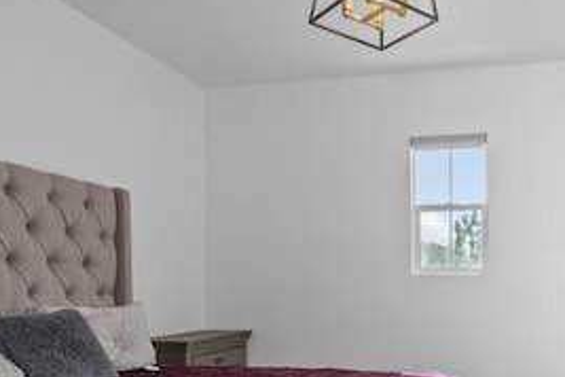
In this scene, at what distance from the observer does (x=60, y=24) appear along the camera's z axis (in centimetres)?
323

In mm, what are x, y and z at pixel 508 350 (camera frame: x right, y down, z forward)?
(1370, 976, 3222)

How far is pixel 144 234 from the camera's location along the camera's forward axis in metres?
3.64

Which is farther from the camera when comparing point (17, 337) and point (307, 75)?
point (307, 75)

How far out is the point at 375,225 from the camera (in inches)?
146

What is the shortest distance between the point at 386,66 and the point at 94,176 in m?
1.76

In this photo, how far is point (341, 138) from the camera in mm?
3885

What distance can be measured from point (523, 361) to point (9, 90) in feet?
9.58

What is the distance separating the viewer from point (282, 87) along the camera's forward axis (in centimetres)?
410

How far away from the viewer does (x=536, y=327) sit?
3180 millimetres

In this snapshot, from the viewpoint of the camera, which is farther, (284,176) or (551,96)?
(284,176)

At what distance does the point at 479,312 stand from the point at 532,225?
63 centimetres

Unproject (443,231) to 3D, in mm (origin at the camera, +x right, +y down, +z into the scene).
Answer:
(1024, 271, 3556)

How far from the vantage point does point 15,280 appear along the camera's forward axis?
105 inches

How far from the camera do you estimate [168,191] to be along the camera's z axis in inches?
152

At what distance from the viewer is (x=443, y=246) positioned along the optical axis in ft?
11.6

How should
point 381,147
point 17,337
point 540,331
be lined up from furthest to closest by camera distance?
point 381,147
point 540,331
point 17,337

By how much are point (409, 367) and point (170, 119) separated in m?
2.14

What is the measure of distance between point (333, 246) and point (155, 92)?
138 cm

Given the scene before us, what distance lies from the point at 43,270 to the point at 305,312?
63.1 inches

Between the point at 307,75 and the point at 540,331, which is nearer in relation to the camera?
the point at 540,331

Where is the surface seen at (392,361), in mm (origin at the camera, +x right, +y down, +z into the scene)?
(696, 1096, 3514)

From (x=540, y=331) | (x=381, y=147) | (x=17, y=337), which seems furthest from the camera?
(x=381, y=147)
